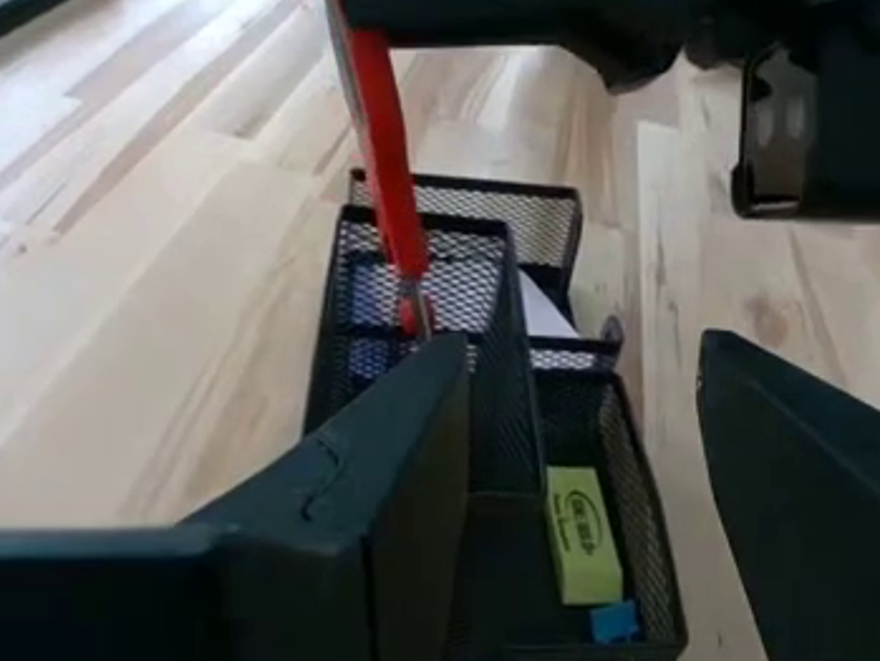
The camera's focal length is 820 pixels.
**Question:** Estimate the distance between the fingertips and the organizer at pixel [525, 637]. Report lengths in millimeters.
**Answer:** Roughly 177 millimeters.

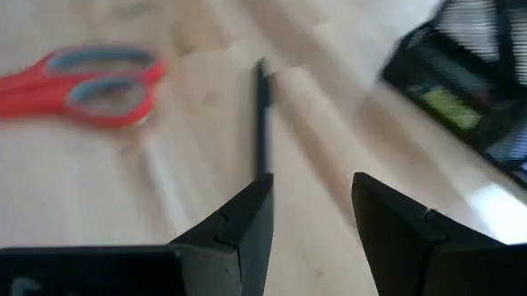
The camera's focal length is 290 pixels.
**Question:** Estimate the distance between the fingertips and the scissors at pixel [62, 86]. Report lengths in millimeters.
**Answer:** Roughly 167 millimeters.

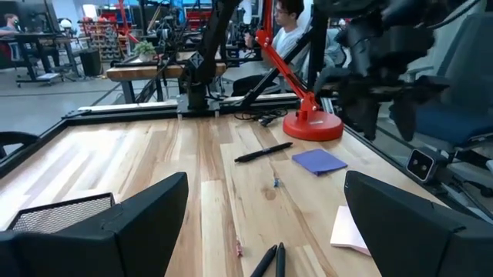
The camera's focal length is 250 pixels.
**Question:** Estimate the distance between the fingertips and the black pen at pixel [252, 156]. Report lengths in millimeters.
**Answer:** Roughly 402 millimeters.

